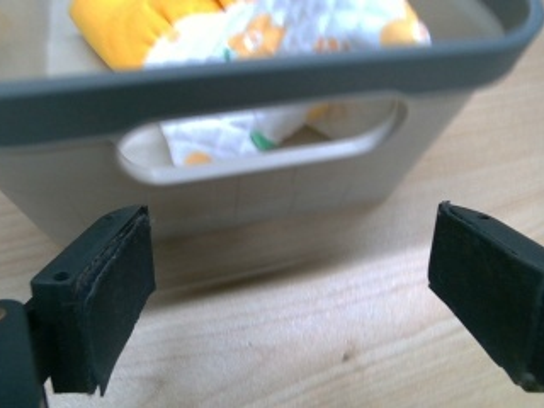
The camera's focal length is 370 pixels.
Work out how far the grey bin at (250,80) is from the camera's viewpoint. Reply in plain English.
Answer: About 0.088 m.
How far is the grey bin at (250,80) located from the spot at pixel (31,153)? Reply in plain English.
Answer: About 0.059 m, straight-line.
Work out whether the spot at pixel (213,135) or the spot at pixel (31,153) is the more distant one. Reply in plain English.
Answer: I think the spot at pixel (213,135).
Estimate the distance between the camera and the spot at pixel (335,170). Reply in plain English.
Answer: Roughly 0.138 m.
I need to know: is the spot at pixel (152,313) over 0.3 m from the camera? Write 1 for yes and 0 for no.
Answer: 0
The spot at pixel (357,284) — depth? Reply in plain English.
Answer: That's 0.160 m.
What's the camera depth reading for the spot at pixel (378,213)? Reply in plain English.
Answer: It's roughly 0.182 m from the lens.
